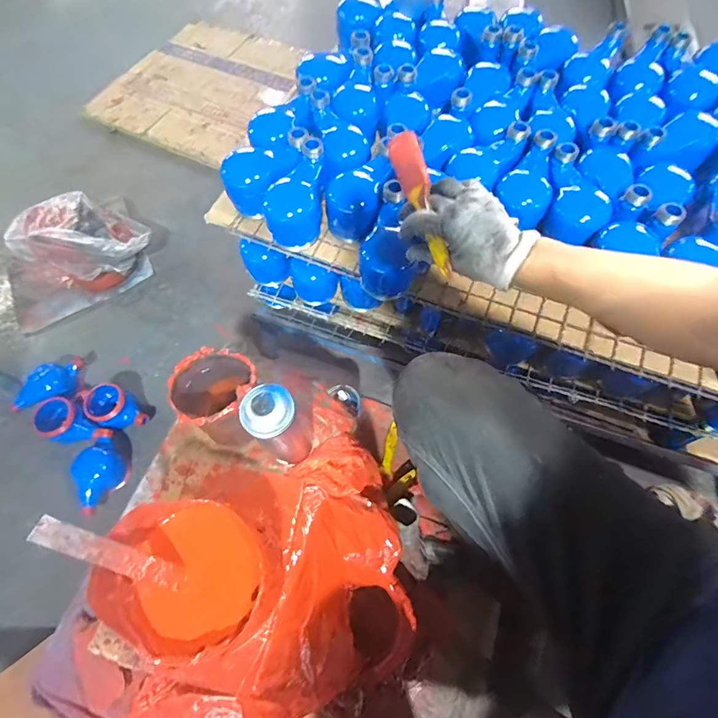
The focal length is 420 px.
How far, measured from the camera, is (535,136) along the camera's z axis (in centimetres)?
65.6

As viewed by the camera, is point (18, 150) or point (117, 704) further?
point (18, 150)

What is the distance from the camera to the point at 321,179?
0.651m

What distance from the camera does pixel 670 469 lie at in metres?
0.744

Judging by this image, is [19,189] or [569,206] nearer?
[569,206]

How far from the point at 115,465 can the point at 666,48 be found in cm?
129.5

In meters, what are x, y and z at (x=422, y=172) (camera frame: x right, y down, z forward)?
(0.072, -0.212, 0.472)

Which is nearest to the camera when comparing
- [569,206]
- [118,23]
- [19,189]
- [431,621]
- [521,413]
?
[521,413]

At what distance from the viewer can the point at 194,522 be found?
1.623ft

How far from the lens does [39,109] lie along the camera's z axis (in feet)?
5.114

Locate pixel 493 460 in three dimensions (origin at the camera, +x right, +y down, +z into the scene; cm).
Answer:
(13.9, 10.5, 42.8)

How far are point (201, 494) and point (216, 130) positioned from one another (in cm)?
118.7

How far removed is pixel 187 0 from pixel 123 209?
1.221m

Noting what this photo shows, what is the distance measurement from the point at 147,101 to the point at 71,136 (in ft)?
1.105

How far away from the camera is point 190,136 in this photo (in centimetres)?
131.2

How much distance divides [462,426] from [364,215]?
1.192 feet

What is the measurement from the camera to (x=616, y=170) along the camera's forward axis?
64.8 centimetres

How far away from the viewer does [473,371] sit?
0.457 meters

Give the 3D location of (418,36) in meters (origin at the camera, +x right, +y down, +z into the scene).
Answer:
(0.114, -0.615, 0.795)

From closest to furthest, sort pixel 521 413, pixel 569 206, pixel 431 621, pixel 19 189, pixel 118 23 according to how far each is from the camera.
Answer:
pixel 521 413 < pixel 569 206 < pixel 431 621 < pixel 19 189 < pixel 118 23

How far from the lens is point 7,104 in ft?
5.214

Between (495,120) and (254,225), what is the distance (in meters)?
0.462

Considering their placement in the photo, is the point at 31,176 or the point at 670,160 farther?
the point at 31,176
